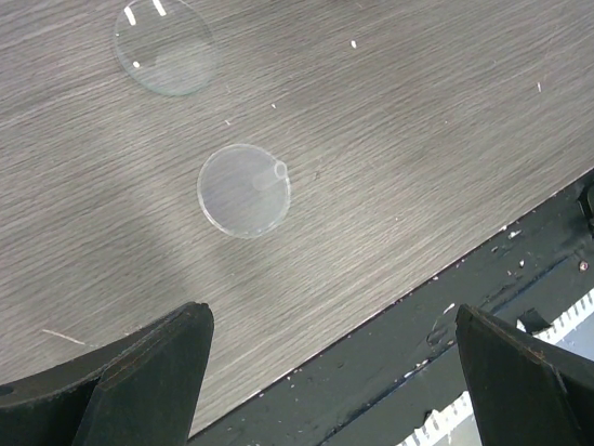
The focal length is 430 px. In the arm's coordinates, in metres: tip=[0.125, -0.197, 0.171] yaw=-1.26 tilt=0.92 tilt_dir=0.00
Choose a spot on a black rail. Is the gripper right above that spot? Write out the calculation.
Black rail: pixel (504, 292)
Spot straight below the gripper: (249, 284)
Offset right in the image ~ 0.229 m
Offset up in the image ~ -0.014 m
Image right, in the arm's axes = (cos(yaw), sin(yaw)) = (cos(-1.26), sin(-1.26)) = (0.306, -0.952)
Image up, in the arm's axes = (-sin(yaw), cos(yaw)) = (0.952, 0.306)
Move = offset right * image right + offset up * image up = 0.229 * (0.306, -0.952) + (-0.014) * (0.952, 0.306) = (0.057, -0.222) m
New position = tip + move = (0.125, -0.197) + (0.057, -0.222) = (0.182, -0.419) m
Length of the move = sqrt(0.057**2 + (-0.222)**2) = 0.229 m
Lined up (within 0.02 m)? 0.229 >= 0.02, so no
